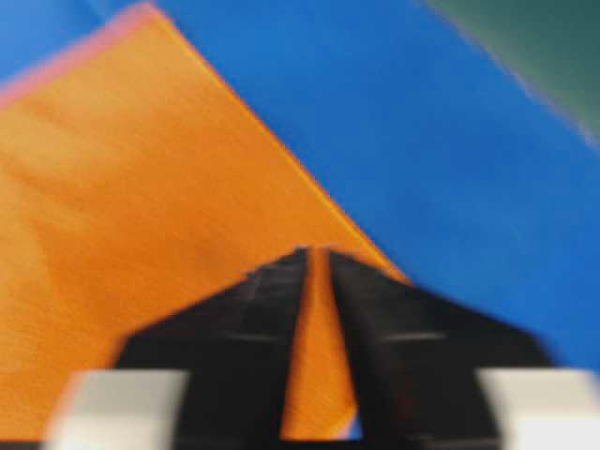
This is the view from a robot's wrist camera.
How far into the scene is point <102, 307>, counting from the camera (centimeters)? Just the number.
30.7
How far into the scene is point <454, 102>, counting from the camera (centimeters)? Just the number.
34.3
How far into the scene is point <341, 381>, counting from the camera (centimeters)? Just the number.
28.3
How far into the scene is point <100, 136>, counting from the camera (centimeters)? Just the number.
34.9
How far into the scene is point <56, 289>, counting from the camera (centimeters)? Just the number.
31.3
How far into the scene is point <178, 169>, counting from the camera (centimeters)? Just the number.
33.7
